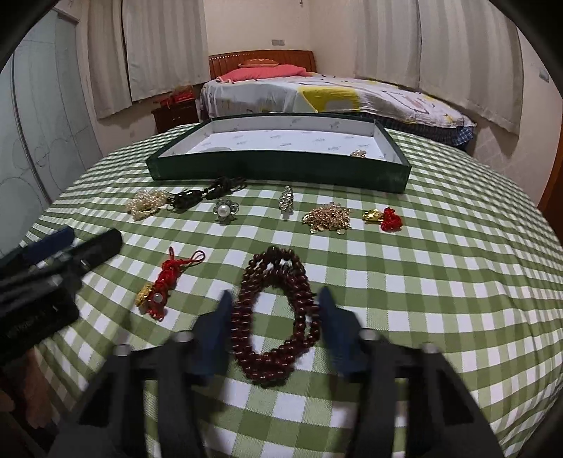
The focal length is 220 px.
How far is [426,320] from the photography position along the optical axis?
0.11 m

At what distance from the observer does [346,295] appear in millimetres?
128

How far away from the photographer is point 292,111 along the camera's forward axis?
1.812 feet

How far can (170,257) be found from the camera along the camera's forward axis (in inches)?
5.77

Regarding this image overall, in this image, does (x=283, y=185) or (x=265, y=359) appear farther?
(x=283, y=185)

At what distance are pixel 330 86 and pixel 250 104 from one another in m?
0.41

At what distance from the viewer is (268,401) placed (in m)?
0.09

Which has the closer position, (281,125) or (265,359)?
(265,359)

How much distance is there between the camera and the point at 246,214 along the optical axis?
0.634 feet

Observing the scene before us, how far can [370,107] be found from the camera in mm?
588

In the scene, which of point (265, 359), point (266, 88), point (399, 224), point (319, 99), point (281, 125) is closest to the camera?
point (265, 359)

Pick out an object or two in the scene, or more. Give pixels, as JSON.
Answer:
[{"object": "red knotted cord", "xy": [158, 285]}, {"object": "dark red bead bracelet", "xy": [278, 314]}]

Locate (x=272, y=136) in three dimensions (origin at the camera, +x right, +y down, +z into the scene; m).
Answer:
(-0.003, -0.184, 0.348)

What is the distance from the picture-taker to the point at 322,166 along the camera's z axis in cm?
20.7

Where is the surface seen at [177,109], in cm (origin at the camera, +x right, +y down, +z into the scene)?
(-96.6, -131.9, 169.2)

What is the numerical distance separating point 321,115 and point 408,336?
14.82 inches

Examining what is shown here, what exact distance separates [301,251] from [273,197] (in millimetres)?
75

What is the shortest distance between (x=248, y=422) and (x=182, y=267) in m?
0.12
